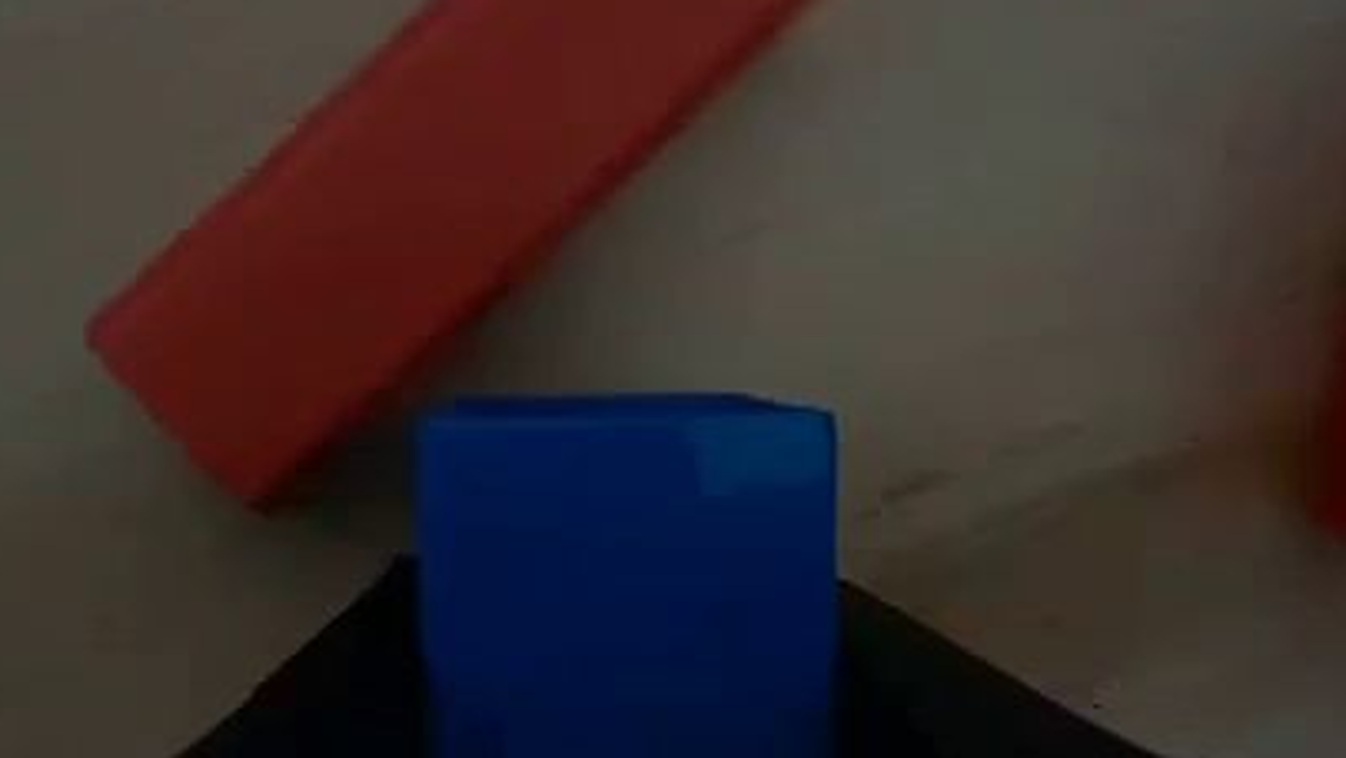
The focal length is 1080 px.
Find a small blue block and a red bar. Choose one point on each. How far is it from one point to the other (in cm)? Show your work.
Small blue block: at (629, 633), depth ≈ 7.9 cm
Red bar: at (456, 184), depth ≈ 9.9 cm
Difference across the image ≈ 4.0 cm
Depth difference = 9.9 − 7.9 = 2.0 cm
Total distance = √(difference across the image² + depth difference²) = √(4.0² + 2.0²) = 4.5 cm
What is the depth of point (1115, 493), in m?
0.12
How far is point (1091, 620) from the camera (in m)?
0.12
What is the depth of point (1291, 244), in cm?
12.5
